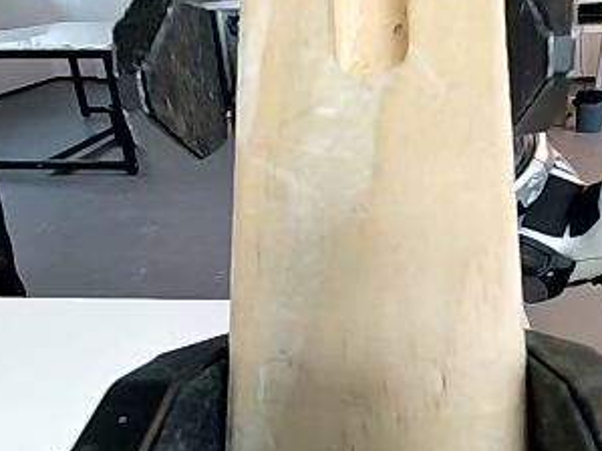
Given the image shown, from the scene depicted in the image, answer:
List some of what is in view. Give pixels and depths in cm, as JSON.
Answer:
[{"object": "leg", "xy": [377, 290], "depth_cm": 7.5}]

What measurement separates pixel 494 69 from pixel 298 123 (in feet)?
0.089

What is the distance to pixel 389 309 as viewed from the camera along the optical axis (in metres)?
0.074

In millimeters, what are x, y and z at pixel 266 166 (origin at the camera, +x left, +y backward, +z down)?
(4, -83, -8)

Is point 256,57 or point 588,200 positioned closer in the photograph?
point 256,57

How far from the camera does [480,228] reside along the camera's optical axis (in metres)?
0.077

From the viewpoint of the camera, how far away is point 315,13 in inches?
3.46

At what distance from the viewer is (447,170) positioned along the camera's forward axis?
3.11 inches

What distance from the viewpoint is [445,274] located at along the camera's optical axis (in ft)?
0.246

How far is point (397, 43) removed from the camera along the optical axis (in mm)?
89

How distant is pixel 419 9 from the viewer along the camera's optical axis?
0.086m

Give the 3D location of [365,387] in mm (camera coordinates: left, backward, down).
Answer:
(-8, -72, 20)

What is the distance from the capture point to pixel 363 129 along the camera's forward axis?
0.268ft

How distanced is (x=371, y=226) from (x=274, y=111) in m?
0.021

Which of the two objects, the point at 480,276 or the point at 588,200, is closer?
the point at 480,276

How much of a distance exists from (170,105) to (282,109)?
0.135ft
